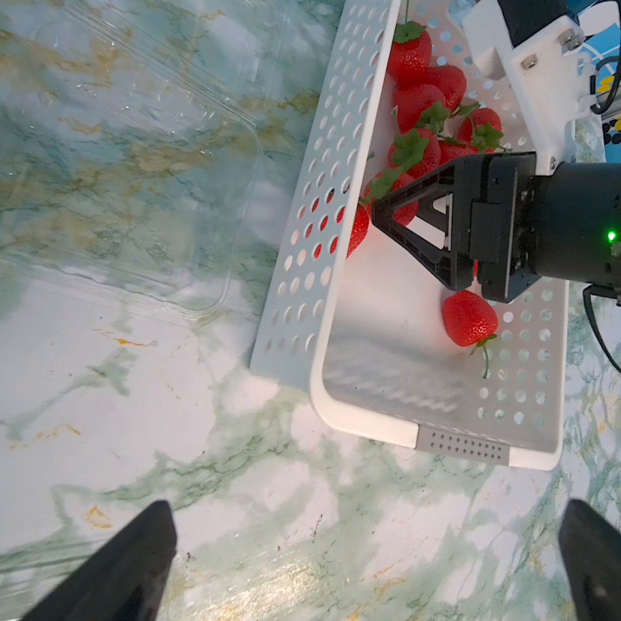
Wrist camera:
| the red strawberry at x=422, y=110 position wrt fingertips | 4.7cm to the right, 6.7cm up, 26.4cm forward |
| TCP to the white perforated basket at x=354, y=342 along tool axis | 17.1cm |
| hand lateral shift for the white perforated basket at x=354, y=342 | 0.3cm to the left |
